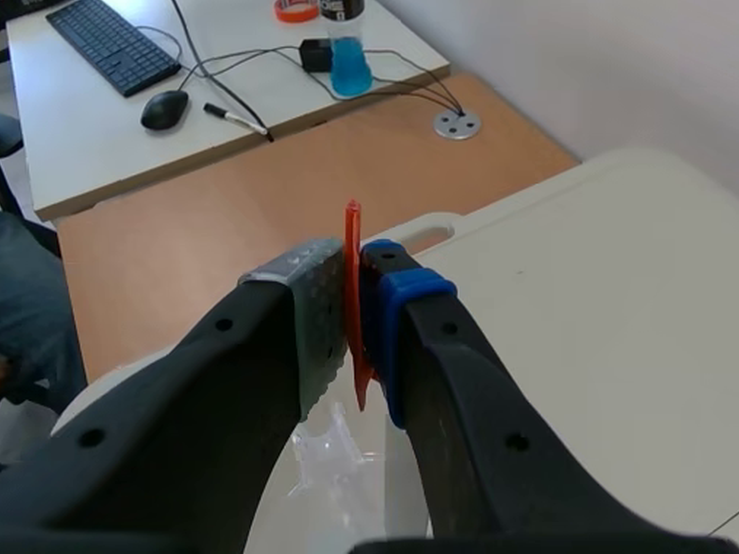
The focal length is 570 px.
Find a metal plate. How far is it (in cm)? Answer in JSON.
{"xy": [451, 126], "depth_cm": 90.9}
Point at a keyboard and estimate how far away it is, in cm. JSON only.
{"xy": [117, 50], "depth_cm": 107.6}
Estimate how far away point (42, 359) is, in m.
0.97
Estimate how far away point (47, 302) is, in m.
0.96
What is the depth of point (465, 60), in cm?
100.3
